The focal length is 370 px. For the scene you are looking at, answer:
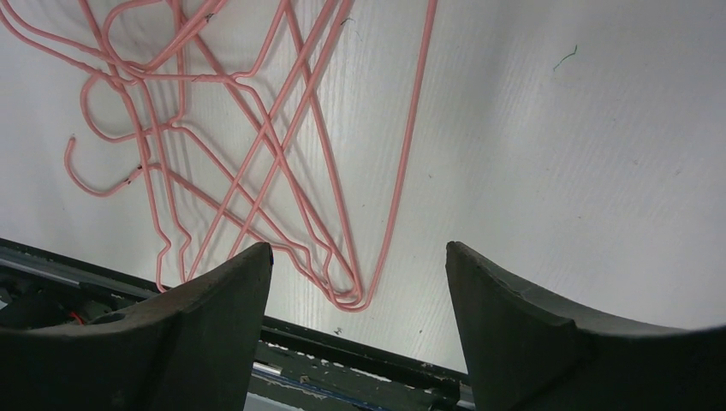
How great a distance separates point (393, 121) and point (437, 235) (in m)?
0.102

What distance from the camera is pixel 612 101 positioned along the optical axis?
0.224 meters

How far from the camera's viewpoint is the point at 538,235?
0.281m

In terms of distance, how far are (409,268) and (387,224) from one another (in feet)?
0.157

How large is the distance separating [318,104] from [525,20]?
0.470ft

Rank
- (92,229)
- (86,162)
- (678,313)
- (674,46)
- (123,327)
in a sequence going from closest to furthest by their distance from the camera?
(123,327), (674,46), (678,313), (86,162), (92,229)

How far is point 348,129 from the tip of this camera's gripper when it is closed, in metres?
0.146

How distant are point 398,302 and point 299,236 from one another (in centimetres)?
11.3

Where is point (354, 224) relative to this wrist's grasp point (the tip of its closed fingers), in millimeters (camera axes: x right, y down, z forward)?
(-4, -1, 168)

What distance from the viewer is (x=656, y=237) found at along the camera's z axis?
0.259 meters

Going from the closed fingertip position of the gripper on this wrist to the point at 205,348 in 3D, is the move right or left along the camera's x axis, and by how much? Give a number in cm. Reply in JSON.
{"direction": "left", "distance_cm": 3.5}

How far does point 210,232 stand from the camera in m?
0.349

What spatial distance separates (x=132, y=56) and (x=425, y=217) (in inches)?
10.37

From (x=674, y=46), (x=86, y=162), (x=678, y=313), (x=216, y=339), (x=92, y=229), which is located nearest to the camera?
(x=216, y=339)

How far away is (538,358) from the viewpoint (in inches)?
2.84

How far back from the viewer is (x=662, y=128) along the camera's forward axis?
225 mm

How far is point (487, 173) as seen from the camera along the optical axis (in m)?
0.266

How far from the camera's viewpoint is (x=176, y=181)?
1.118ft

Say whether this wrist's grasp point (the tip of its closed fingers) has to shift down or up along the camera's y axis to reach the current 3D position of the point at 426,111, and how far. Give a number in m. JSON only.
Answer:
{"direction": "up", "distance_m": 0.082}

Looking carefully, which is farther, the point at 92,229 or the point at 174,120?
the point at 92,229

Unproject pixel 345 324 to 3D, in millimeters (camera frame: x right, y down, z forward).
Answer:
(-16, 123, 387)

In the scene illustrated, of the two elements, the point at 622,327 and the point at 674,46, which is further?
the point at 674,46

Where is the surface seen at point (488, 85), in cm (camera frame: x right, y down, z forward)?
(8.2, -7.8, 23.7)

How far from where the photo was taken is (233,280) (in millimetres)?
105

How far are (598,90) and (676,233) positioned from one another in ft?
0.396

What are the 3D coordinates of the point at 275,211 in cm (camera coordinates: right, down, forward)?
(-7.7, 0.4, 33.1)
